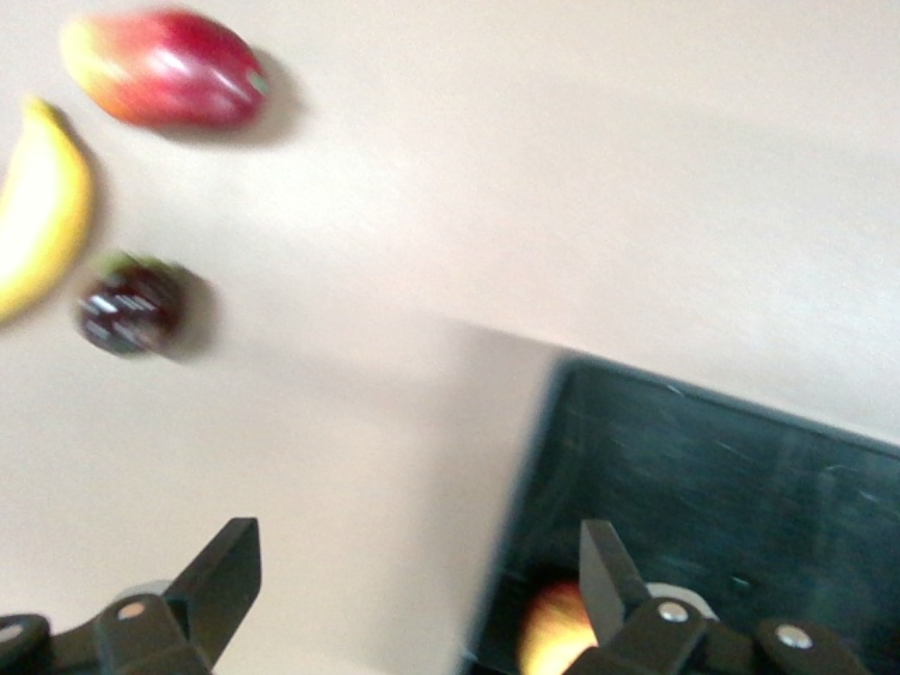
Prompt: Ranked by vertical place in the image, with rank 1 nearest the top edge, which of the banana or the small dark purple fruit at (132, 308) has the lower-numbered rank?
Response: the banana

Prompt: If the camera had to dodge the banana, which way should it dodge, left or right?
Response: right

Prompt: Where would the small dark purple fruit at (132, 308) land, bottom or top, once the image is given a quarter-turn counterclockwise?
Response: bottom

